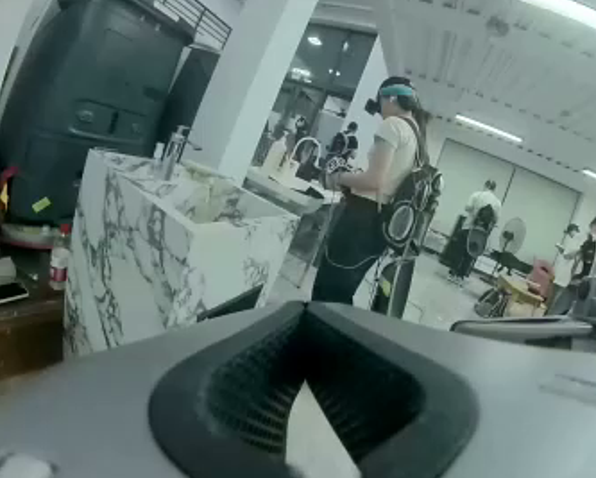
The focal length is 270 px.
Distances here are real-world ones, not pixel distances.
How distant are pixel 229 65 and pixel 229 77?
6.1cm

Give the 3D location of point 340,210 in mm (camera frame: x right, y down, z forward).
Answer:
(202, -131, 1252)

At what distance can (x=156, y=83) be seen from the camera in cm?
89.3

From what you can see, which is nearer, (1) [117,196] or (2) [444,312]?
(1) [117,196]

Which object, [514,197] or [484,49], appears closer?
[484,49]

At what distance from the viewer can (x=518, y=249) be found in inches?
173.63

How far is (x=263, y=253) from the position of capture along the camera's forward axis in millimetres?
720

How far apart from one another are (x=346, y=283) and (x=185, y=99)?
1.24 m

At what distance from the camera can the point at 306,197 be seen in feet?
4.49

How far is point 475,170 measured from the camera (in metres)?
4.27

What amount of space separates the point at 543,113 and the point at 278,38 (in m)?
4.33

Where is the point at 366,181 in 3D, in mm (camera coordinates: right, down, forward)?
(295, -241, 1123)

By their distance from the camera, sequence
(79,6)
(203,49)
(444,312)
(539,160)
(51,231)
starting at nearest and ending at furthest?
(79,6)
(51,231)
(203,49)
(444,312)
(539,160)

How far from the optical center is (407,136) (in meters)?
1.07

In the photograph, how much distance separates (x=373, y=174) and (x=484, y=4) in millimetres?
2243

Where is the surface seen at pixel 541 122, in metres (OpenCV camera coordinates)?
(3.831, -1.607, 3.074)

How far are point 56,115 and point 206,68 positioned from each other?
0.80 m

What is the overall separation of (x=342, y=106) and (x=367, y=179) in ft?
15.51

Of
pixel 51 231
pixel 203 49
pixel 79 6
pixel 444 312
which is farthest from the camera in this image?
pixel 444 312

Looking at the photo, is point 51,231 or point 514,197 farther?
point 514,197

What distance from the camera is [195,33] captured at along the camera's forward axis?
33.93 inches

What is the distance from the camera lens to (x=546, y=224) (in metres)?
4.10

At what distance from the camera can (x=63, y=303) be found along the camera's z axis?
2.432 ft
